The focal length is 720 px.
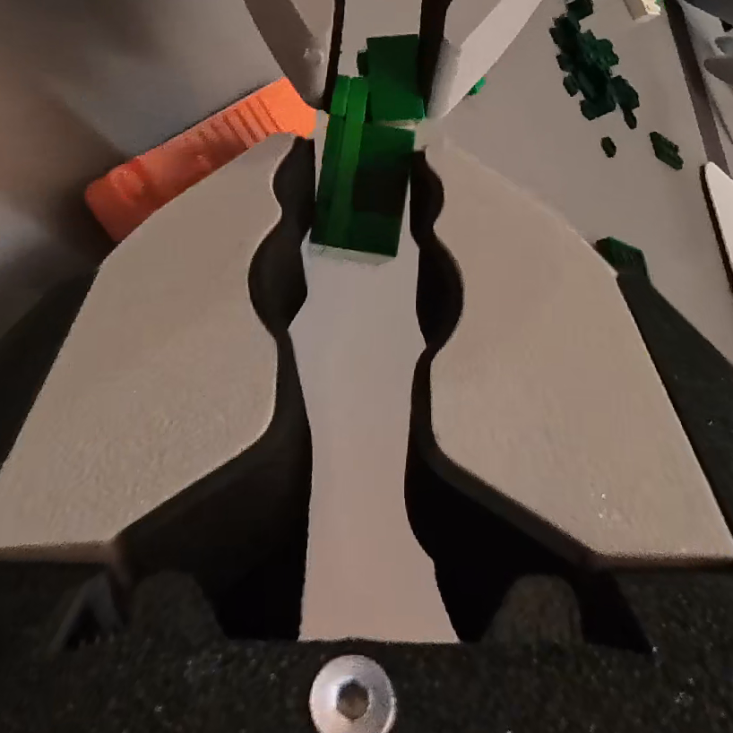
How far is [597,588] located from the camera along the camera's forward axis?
68 millimetres

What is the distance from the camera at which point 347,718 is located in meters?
0.06

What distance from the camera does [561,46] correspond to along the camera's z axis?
326mm

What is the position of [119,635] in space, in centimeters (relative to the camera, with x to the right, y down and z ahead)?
(-2.2, 2.2, 7.1)

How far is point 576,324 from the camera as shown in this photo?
8.8 centimetres

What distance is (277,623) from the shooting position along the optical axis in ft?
0.48

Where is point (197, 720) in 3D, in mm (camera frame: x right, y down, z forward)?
(-11, 22, 55)

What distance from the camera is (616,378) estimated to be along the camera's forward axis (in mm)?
82

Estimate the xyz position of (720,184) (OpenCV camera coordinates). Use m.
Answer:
(0.237, -0.126, 0.469)

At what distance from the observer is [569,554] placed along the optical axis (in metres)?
0.07

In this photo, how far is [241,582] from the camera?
142mm

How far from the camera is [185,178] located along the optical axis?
13.8 centimetres
